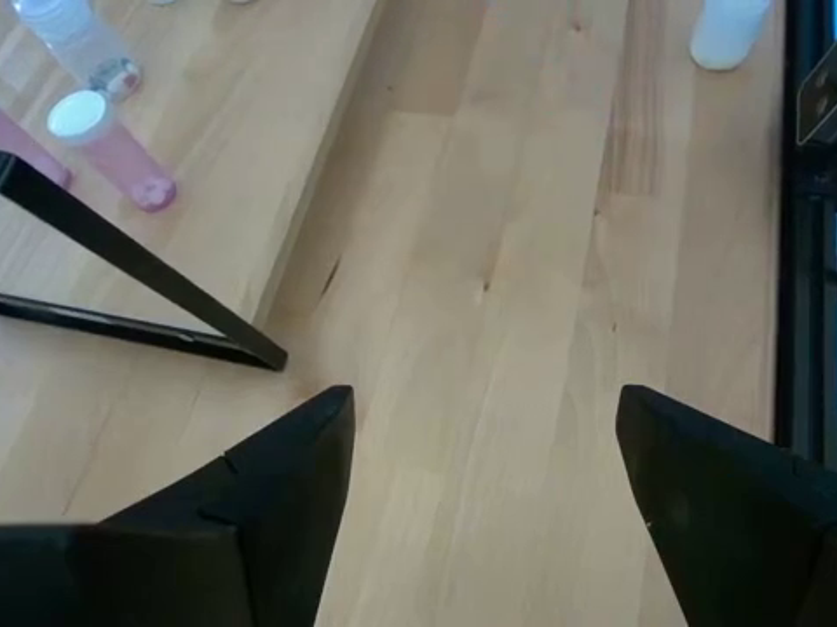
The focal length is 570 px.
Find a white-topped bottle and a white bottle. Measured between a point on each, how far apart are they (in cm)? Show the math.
White-topped bottle: at (84, 122), depth ≈ 24.6 cm
White bottle: at (81, 37), depth ≈ 30.4 cm
Gap across the image ≈ 7.7 cm
Depth gap = 30.4 − 24.6 = 5.8 cm
Total distance = √(gap across the image² + depth gap²) = √(7.7² + 5.8²) = 9.6 cm
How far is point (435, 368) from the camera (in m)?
0.292
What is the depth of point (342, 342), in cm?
30.5
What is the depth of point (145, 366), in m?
0.314
